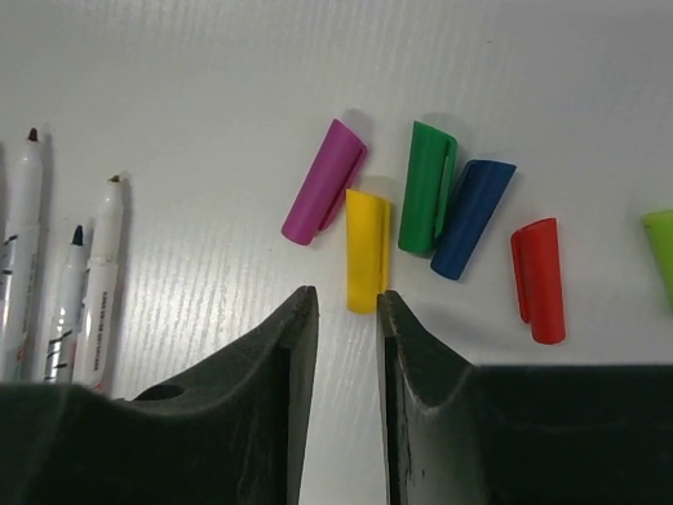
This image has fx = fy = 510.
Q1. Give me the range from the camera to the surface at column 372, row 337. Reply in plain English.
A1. Depth: 0.181 m.

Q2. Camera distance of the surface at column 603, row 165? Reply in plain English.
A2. Roughly 0.159 m.

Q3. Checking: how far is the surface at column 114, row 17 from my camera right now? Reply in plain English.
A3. The surface at column 114, row 17 sits about 0.167 m away.

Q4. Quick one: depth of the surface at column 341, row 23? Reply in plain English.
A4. 0.160 m or so.

